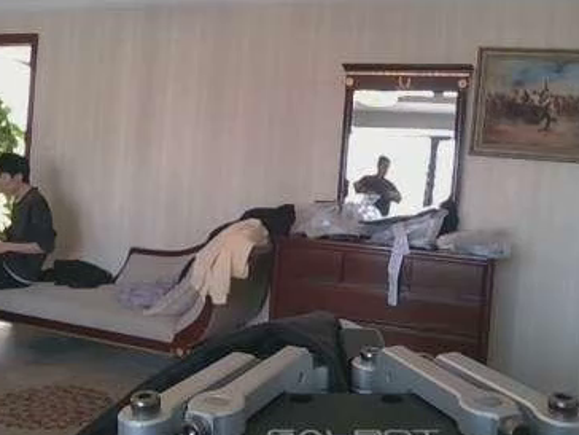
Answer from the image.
Relative to the camera, point (86, 362) sits at a depth of three hundred seventy-seven centimetres.
The photo places point (108, 284) at a depth of four hundred twenty-one centimetres.
Point (552, 301) is at a depth of three hundred forty-three centimetres.
The straight-line distance between point (66, 51) and point (323, 273) is two hundred sixty-two centimetres.
The 3D distance between point (86, 362) and point (471, 207) comes to two hundred forty-five centimetres.
